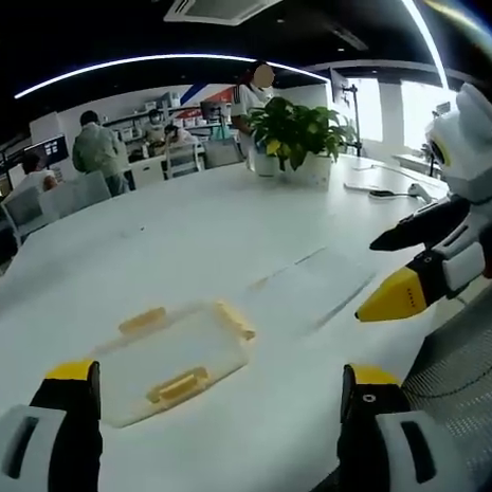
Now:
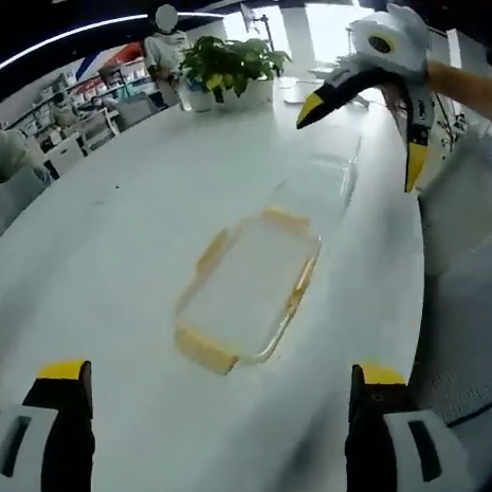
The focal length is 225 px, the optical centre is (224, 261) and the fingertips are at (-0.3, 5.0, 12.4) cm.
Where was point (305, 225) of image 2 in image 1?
[242, 337]
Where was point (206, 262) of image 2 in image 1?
[136, 328]
